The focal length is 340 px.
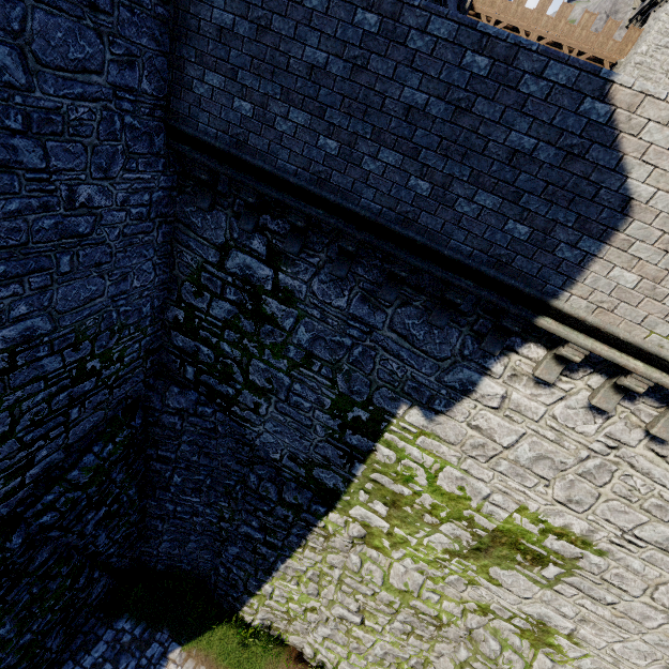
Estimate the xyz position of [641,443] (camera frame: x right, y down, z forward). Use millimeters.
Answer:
(5315, 1889, 5932)

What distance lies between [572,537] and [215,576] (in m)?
10.4

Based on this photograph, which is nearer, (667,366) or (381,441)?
(667,366)

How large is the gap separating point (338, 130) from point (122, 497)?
10400 millimetres

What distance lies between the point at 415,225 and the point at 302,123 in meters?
2.29

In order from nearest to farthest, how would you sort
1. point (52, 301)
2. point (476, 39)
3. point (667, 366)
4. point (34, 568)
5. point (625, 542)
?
point (476, 39)
point (667, 366)
point (52, 301)
point (625, 542)
point (34, 568)

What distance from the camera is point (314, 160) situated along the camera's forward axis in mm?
5288

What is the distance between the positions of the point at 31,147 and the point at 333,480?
858 centimetres

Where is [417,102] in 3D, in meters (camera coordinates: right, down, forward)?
(1.11, -3.10, 4.54)

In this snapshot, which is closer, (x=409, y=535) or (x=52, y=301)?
(x=52, y=301)

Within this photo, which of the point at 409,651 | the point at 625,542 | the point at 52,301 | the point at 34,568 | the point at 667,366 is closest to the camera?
the point at 667,366

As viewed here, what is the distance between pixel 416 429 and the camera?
291 inches

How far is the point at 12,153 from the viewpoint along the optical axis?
4134mm

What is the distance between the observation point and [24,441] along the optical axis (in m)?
6.41

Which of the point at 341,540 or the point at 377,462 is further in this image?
the point at 341,540

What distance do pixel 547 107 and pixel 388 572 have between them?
10.8 m

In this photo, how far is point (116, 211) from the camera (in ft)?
19.1

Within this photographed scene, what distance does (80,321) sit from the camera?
6268 millimetres

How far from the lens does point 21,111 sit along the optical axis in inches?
158

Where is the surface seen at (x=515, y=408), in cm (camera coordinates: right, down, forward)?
(339, 139, 643)

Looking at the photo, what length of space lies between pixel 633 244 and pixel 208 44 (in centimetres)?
661

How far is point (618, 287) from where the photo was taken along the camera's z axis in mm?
4665

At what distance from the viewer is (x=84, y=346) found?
6.62 m
